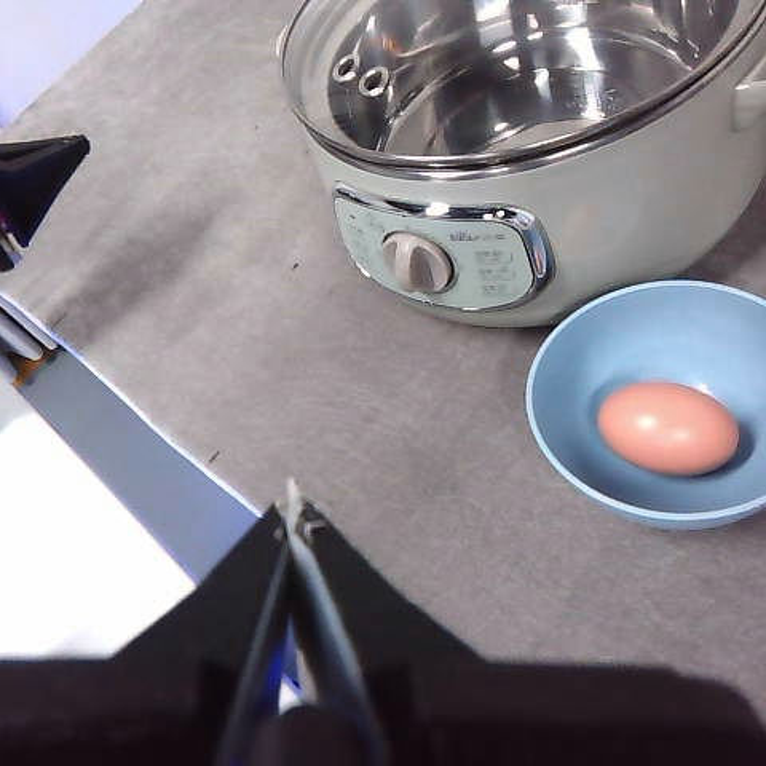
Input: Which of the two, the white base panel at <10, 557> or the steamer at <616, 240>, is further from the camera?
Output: The white base panel
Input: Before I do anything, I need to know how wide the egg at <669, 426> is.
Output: 41 millimetres
